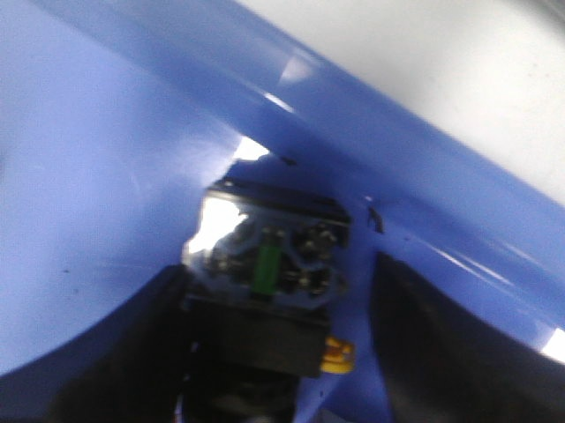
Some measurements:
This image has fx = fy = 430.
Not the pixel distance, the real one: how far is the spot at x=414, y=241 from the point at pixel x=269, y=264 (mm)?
about 50 mm
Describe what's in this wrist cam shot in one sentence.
A blurry close-up of a dark, boxy object with a shiny, see-through-looking face, a green strip in its middle and a small orange-yellow part at its lower right, on a shiny blue surface with dark gripper fingers at the bottom.
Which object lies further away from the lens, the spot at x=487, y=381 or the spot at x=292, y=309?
the spot at x=292, y=309
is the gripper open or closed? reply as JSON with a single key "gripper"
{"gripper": "open"}
